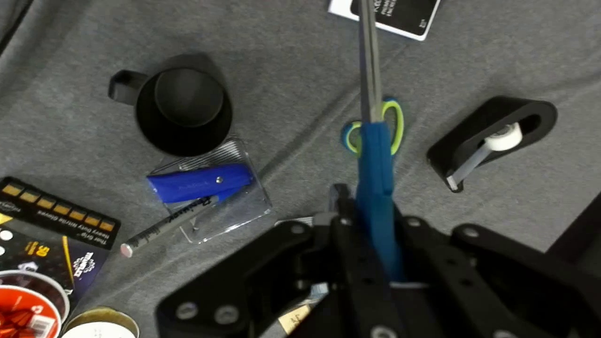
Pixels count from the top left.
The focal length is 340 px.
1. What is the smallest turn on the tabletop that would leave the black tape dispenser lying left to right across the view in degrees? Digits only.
33
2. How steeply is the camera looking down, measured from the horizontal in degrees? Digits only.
62
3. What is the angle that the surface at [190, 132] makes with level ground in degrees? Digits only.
83
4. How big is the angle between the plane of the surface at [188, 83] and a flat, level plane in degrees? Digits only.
7
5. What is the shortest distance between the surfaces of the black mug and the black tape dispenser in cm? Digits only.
28.1
